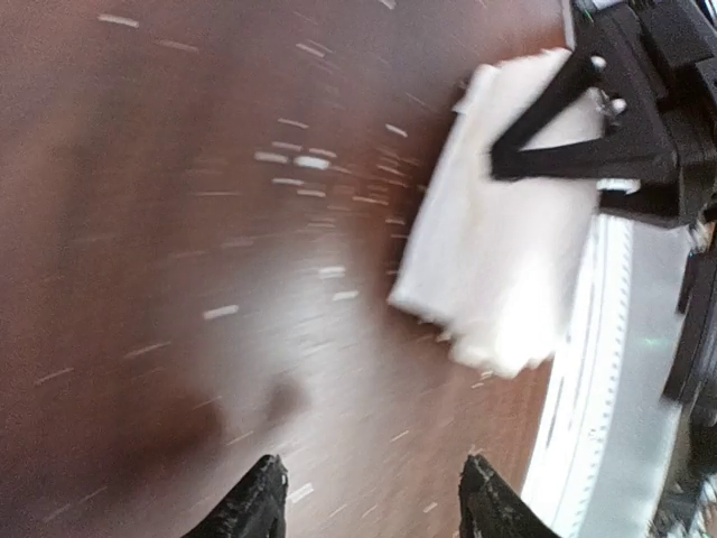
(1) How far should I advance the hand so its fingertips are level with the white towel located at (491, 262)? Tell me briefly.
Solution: 6.3 cm from the fingertips.
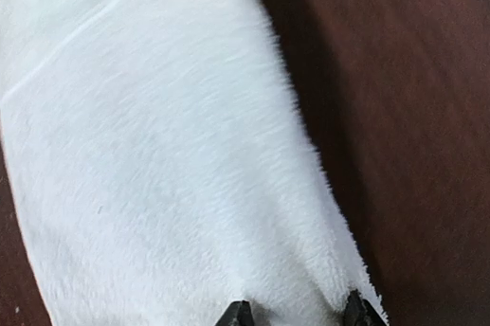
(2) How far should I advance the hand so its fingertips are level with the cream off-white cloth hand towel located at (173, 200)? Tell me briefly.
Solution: 2.4 cm from the fingertips.
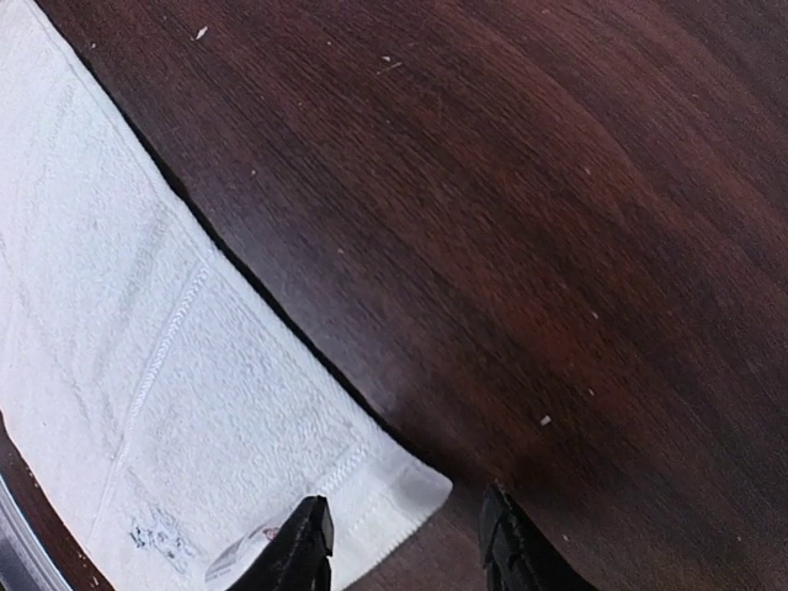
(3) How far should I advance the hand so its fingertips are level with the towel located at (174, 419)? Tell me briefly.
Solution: 4.0 cm from the fingertips.
